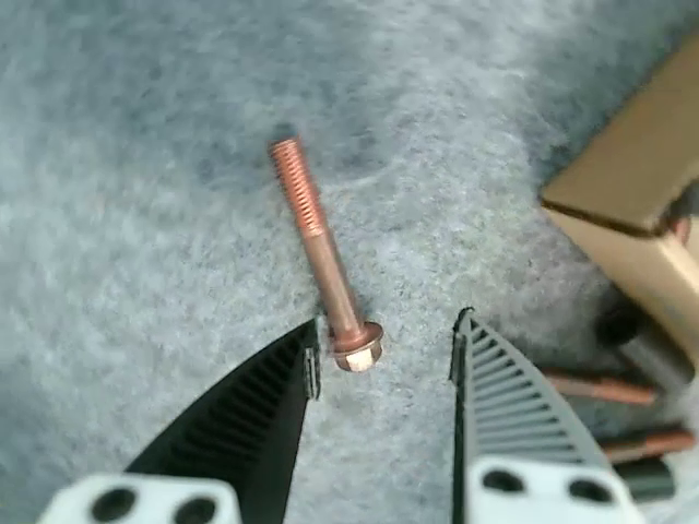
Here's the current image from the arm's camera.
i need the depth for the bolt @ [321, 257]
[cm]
Approx. 16.2cm
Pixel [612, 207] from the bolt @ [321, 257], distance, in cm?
Approx. 8.8cm
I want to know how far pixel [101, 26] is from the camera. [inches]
Approx. 5.5in
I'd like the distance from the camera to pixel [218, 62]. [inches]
Approx. 5.8in
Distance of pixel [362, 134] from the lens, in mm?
Approx. 157mm
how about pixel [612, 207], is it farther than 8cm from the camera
Yes
